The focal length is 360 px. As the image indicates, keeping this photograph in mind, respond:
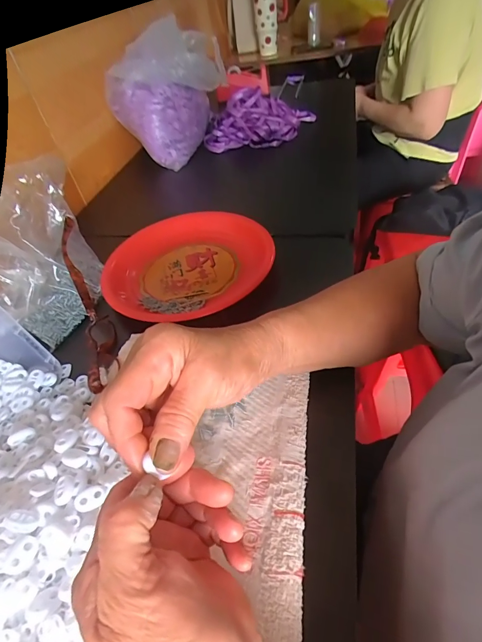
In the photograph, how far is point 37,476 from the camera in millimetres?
282

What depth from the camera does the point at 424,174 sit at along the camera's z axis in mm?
1070

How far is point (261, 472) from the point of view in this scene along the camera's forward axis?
29.0 centimetres

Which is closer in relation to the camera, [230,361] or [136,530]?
[136,530]

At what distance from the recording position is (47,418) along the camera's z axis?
34.0 centimetres

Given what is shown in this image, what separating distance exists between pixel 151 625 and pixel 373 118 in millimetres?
1235

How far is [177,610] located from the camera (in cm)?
15.7

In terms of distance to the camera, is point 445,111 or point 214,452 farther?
point 445,111

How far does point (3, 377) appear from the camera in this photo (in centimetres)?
38.0

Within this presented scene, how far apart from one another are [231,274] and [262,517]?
0.30 metres

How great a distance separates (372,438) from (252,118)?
911 mm

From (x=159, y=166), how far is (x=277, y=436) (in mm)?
671

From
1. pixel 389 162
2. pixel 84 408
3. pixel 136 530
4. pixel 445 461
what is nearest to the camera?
pixel 136 530

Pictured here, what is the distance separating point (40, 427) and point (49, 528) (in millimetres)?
112

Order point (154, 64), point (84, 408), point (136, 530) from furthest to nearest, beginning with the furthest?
point (154, 64), point (84, 408), point (136, 530)

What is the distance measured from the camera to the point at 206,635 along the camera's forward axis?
0.15 metres

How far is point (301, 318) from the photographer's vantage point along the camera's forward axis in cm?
29.3

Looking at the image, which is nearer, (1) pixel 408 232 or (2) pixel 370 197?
(1) pixel 408 232

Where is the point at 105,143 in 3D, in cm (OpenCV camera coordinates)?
(-28.0, -36.7, 74.3)

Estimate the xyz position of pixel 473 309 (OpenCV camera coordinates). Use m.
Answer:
(0.165, -0.009, 0.256)

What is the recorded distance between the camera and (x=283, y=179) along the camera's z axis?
0.86 m

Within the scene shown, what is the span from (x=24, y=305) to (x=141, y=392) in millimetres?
296

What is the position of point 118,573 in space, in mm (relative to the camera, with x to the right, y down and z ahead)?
(-55, 114, 162)
